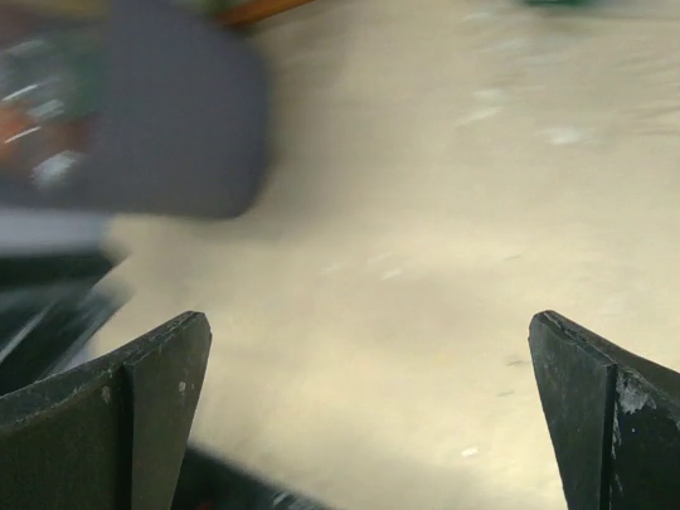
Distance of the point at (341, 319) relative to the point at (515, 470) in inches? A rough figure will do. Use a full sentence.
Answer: A string stretched from the point at (515, 470) to the point at (341, 319) would measure 8 inches.
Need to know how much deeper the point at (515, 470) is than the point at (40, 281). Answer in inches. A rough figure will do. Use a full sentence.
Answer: In this image, the point at (515, 470) is behind the point at (40, 281) by roughly 3 inches.
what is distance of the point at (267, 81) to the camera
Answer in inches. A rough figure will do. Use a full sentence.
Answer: The point at (267, 81) lies at roughly 23 inches from the camera.
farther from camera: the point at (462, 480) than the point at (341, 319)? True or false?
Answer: false
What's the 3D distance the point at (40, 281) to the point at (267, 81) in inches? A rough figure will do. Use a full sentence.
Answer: The point at (267, 81) lies at a distance from the point at (40, 281) of about 14 inches.
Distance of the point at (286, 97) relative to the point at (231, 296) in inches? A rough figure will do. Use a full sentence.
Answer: Between the point at (231, 296) and the point at (286, 97), the distance is 9 inches.
